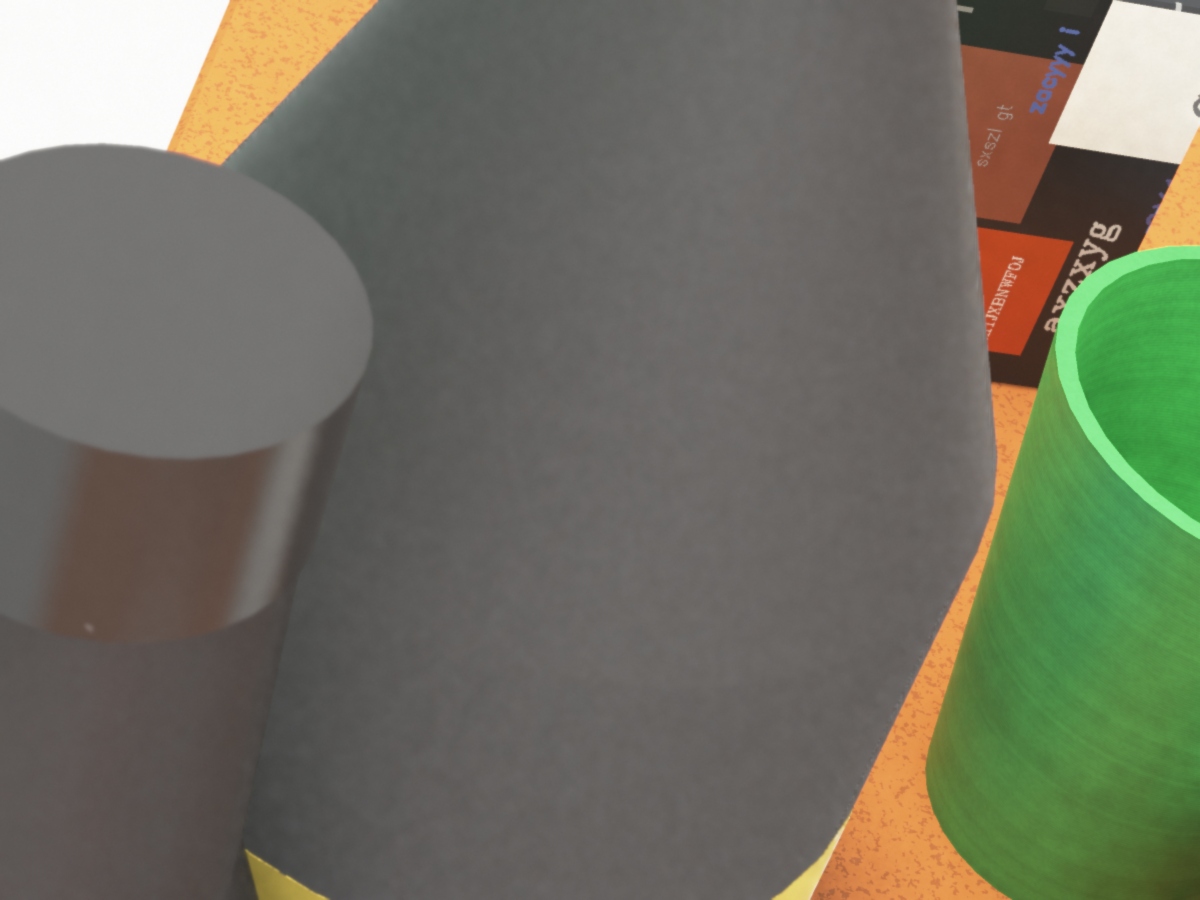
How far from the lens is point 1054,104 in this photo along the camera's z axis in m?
0.554

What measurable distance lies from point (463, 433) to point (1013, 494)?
0.239 m

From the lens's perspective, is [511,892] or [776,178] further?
[511,892]

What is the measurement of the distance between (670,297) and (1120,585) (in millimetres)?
221

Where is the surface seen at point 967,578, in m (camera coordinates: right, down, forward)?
(0.063, 0.022, 0.559)

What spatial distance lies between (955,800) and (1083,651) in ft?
0.166

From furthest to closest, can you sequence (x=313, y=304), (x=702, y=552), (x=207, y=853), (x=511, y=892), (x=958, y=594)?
(x=958, y=594) → (x=511, y=892) → (x=702, y=552) → (x=207, y=853) → (x=313, y=304)

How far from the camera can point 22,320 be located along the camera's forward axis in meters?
0.204

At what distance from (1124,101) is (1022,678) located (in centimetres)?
12.2

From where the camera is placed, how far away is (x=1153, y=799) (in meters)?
0.480

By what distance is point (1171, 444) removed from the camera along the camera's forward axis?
51.0 centimetres

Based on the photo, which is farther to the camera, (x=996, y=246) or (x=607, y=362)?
(x=996, y=246)

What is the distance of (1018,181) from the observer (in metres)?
0.565

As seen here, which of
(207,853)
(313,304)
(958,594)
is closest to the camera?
(313,304)

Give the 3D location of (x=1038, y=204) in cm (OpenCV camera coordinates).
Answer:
(7.7, -4.3, 56.9)

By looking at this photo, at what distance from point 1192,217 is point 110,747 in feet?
1.536

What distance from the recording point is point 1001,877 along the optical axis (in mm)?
506

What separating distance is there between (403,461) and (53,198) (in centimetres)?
5.0

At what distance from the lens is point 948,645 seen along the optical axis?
0.546m

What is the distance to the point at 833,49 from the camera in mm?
243

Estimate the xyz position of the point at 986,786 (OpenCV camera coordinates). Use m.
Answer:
(0.060, 0.052, 0.499)

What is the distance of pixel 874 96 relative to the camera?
0.247 meters

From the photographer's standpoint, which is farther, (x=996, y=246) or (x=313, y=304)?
(x=996, y=246)
